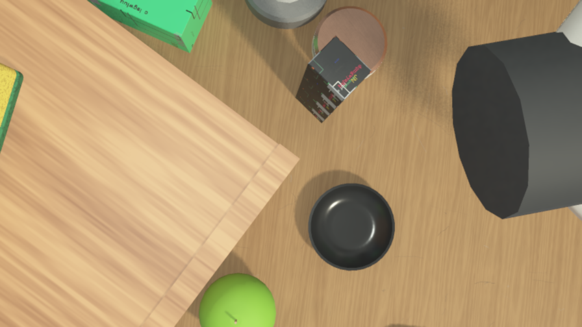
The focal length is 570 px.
distance the bowl at [351, 226] to the box at [330, 78]: 23.7 centimeters
camera-to-bowl at [351, 226] distance: 66.7 centimeters
sensor-to-pixel [98, 19] distance: 23.9 centimeters
